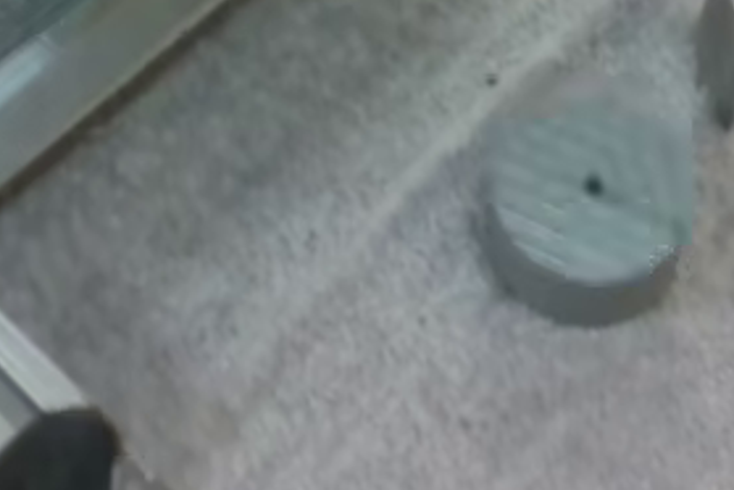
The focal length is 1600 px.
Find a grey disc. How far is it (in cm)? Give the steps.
Position in the image: (587, 222)
Edge pixels: (573, 322), (602, 105)
Span in the image = sqrt((602 - 573)**2 + (322 - 105)**2) = 219 px
True span ~ 5.3 cm
Depth = focal length * true span / span in the image = 1600 * 5.3 / 219 = 38.7 cm
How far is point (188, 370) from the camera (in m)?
0.390
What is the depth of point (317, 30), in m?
0.439
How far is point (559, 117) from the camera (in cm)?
39.5
